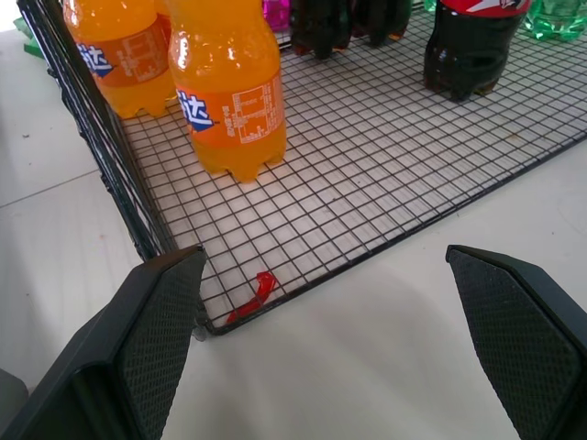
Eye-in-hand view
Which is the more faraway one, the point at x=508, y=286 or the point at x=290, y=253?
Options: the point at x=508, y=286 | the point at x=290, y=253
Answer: the point at x=290, y=253
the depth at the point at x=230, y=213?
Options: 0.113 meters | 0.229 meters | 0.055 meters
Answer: 0.229 meters
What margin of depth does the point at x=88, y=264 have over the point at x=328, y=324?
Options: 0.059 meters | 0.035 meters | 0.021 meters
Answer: 0.035 meters
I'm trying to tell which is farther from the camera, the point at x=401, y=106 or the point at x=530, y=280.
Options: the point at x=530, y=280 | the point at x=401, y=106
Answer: the point at x=401, y=106
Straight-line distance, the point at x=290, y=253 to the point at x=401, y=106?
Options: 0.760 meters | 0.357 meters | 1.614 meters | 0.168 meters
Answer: 0.168 meters
